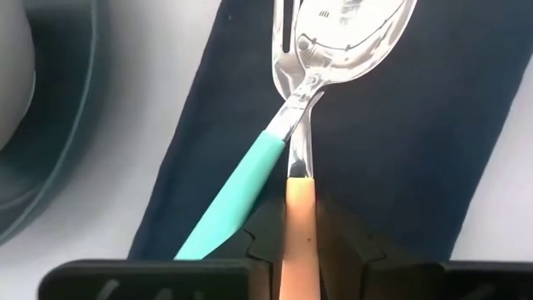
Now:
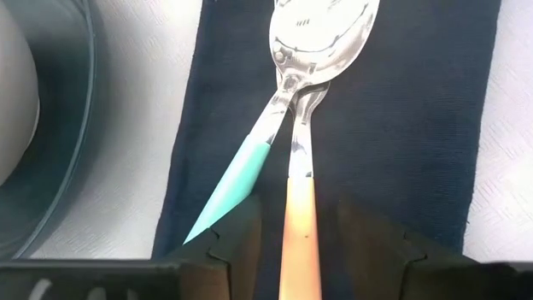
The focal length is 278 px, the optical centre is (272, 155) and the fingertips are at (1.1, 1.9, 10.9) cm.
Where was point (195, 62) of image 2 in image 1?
[201, 69]
